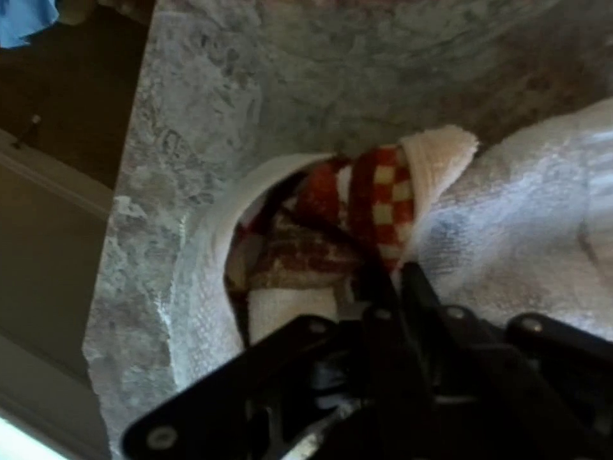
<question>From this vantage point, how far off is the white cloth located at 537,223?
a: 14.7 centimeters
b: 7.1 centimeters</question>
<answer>a</answer>
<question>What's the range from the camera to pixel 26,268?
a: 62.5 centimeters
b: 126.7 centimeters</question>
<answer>a</answer>
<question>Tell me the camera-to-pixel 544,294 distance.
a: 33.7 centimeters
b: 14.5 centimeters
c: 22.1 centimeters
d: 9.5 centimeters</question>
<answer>b</answer>
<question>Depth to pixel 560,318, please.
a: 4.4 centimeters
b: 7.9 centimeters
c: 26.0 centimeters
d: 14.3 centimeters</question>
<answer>d</answer>
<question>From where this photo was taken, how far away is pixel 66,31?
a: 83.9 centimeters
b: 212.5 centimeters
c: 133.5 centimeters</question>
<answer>a</answer>
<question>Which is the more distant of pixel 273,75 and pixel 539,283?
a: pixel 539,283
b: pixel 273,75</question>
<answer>b</answer>
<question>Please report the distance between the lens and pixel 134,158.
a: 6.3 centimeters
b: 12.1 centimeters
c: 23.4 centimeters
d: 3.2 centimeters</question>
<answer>c</answer>
